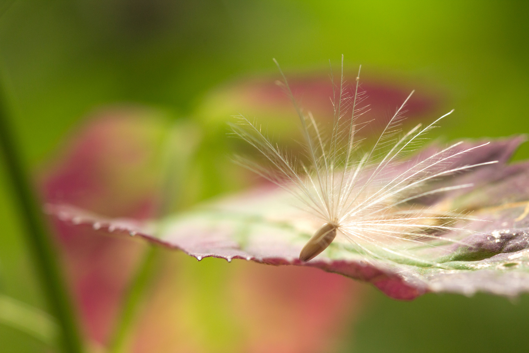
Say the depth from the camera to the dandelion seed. 6.0 cm
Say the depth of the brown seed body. 5.1 cm
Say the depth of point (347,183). 6.0 cm
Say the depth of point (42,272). 6.4 cm
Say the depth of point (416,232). 5.5 cm
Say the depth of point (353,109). 5.7 cm
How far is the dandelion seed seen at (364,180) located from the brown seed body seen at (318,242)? 1.1 cm
